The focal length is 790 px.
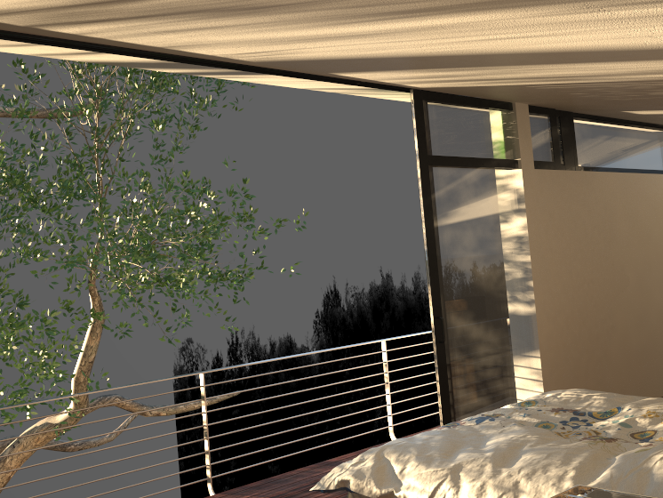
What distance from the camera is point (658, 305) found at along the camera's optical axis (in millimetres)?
6943

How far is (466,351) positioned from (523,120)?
1.82m

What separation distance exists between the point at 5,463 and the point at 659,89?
9.40m

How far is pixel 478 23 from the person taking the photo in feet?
9.51

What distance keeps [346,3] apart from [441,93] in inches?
107

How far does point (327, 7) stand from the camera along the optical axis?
2.70 m

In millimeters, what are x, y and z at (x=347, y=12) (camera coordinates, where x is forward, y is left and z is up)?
(2767, -59, 844)

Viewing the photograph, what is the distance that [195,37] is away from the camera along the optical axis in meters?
3.40

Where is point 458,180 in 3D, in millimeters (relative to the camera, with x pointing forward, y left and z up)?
(5293, -860, 468)

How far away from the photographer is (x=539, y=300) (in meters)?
5.75

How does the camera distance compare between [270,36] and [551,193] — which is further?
[551,193]

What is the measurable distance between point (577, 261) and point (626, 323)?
0.86 meters

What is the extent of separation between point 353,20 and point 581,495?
1905 millimetres

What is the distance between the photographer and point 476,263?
535 centimetres

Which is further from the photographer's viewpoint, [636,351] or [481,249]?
[636,351]

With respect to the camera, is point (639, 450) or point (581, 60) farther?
point (581, 60)

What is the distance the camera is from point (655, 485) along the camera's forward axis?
243 cm

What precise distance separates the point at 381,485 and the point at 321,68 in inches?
86.7

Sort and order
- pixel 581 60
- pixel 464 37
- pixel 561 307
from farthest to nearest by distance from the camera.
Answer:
1. pixel 561 307
2. pixel 581 60
3. pixel 464 37

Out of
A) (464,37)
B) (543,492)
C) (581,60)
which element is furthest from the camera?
(581,60)

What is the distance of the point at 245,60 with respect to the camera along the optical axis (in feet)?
13.2

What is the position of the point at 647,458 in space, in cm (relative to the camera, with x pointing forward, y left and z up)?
(261, -105, -69)

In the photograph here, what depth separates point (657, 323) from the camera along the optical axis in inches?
272
